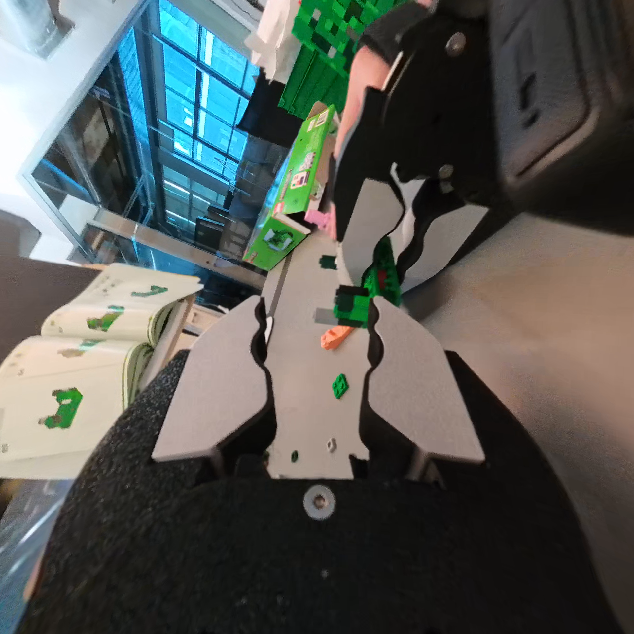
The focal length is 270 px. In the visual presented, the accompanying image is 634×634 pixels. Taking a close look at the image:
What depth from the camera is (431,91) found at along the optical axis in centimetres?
10.0

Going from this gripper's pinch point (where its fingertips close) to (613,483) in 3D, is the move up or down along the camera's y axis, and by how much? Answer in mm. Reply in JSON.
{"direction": "down", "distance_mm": 61}

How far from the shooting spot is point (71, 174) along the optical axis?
348.9 centimetres

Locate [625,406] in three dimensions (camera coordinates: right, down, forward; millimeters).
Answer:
(100, 29, 86)

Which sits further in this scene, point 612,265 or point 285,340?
point 285,340

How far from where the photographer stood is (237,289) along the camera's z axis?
4.104 meters

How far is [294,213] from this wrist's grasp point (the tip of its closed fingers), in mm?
361

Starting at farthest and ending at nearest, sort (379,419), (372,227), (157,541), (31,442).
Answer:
(31,442) > (372,227) > (379,419) > (157,541)

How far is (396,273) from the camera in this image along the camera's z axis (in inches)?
7.19

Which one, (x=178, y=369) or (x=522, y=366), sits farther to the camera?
(x=522, y=366)

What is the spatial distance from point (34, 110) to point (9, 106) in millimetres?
148

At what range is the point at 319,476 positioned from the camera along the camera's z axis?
215 millimetres

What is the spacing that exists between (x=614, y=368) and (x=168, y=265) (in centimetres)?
446.2

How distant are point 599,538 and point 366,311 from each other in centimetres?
12.6

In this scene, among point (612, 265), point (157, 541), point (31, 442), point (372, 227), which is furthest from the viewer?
point (31, 442)

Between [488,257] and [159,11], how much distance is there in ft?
17.703

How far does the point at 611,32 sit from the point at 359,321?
0.475ft

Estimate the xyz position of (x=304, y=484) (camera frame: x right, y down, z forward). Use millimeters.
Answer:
(-2, 33, 52)

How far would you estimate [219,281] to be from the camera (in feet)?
13.130

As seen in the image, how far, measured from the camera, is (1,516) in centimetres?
279.5

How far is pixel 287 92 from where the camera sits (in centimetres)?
59.0

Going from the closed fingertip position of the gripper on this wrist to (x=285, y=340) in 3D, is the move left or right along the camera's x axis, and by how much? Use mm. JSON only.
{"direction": "left", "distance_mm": 50}

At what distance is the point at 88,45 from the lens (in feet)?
7.877

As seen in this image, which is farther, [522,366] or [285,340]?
[285,340]

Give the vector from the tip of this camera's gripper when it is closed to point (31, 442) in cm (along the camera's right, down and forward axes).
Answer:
(-35.5, 16.5, 18.7)

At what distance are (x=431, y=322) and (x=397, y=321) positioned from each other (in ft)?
0.245

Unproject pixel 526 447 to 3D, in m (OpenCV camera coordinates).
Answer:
(0.049, 0.031, 0.063)
